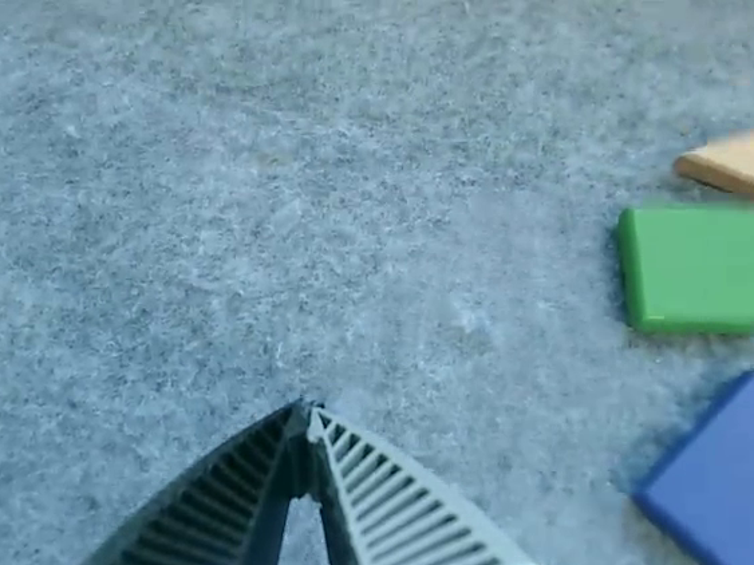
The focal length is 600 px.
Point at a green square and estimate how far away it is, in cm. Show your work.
Position in the image: (698, 267)
Edge pixels: (693, 204), (693, 332)
Apparent size = 332 - 204 = 128 px
Physical size ≈ 3.5 cm
Depth = focal length · physical size / apparent size = 600 · 3.5 / 128 = 16.4 cm
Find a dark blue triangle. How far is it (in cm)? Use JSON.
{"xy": [719, 485], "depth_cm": 13.7}
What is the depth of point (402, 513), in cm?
9.2
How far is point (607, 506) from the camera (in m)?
0.14
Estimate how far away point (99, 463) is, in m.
0.16
